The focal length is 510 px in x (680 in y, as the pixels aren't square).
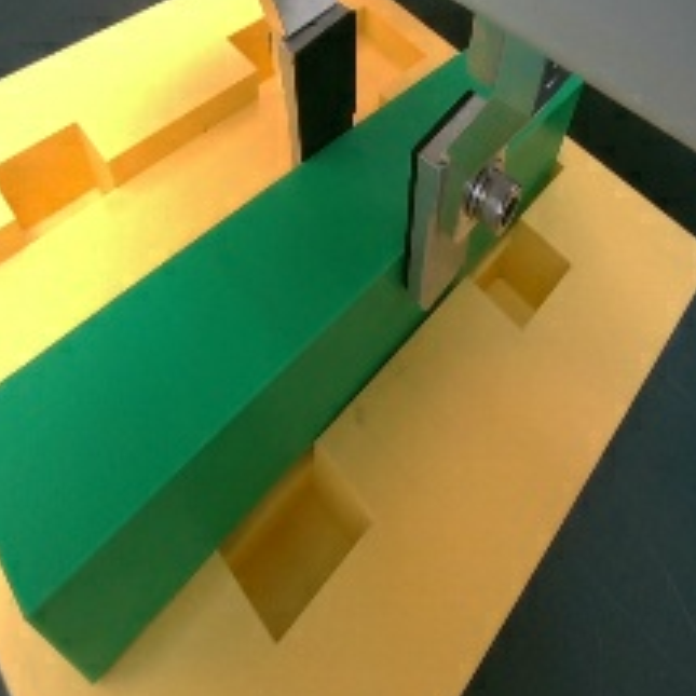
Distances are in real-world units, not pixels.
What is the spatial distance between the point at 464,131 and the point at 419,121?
49 mm

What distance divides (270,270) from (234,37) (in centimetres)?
14.0

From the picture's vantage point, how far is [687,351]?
235 millimetres

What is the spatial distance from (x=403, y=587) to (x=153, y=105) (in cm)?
16.4

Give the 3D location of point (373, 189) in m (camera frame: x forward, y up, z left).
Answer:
(0.137, 0.033, -0.007)

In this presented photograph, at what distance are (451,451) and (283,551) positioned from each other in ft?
0.178

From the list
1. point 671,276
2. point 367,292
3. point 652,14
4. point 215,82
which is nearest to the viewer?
point 652,14

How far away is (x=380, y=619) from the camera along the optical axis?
0.404 feet

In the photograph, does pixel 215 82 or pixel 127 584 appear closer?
pixel 127 584

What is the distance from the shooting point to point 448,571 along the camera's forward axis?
0.129 m

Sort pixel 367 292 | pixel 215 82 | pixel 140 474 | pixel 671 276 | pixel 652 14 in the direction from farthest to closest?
pixel 215 82 → pixel 671 276 → pixel 367 292 → pixel 140 474 → pixel 652 14

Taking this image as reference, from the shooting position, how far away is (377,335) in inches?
5.48

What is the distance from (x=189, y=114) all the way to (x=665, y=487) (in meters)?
0.222

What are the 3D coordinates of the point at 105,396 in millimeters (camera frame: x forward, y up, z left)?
(103, -7, 49)

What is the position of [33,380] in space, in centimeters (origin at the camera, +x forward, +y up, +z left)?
(10.3, -0.5, 6.5)

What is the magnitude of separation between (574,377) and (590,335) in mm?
15

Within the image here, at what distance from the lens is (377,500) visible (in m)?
0.136

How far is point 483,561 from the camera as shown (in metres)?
0.131

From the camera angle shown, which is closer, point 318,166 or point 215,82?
point 318,166

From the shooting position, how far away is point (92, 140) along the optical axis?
0.609ft

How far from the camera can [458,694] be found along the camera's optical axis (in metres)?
0.117

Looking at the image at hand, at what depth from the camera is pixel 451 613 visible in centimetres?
12.5

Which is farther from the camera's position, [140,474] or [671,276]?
[671,276]
